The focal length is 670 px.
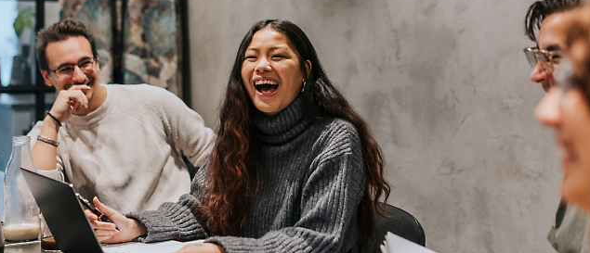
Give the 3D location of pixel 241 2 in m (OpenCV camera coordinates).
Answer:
(-0.30, -0.69, 3.70)

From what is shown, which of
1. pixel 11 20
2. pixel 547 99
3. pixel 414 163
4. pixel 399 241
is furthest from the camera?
pixel 11 20

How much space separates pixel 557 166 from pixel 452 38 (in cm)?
62

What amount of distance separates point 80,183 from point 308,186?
107cm

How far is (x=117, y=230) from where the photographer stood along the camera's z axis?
1546 mm

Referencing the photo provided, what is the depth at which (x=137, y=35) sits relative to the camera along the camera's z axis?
13.2 feet

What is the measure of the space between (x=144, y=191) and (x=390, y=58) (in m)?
1.12

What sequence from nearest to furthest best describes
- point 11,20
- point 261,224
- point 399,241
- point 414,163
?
point 399,241
point 261,224
point 414,163
point 11,20

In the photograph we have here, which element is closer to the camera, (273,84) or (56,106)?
(273,84)

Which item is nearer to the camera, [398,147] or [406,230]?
[406,230]

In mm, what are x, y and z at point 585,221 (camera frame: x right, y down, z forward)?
(553, 182, 1295)

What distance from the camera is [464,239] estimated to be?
8.28 ft

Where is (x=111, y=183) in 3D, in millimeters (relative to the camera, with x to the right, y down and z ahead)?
(-625, 192, 2285)

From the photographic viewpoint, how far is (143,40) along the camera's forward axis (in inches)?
160

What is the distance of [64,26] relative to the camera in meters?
2.36

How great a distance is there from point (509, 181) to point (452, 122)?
318 mm

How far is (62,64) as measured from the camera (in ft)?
7.56

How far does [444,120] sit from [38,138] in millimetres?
1431

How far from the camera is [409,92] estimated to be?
2.68 m

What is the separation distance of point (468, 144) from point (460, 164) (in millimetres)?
91

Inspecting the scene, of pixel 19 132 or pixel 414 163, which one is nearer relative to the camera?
pixel 414 163

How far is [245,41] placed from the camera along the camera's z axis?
1.75 m

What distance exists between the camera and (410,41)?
2.65 m
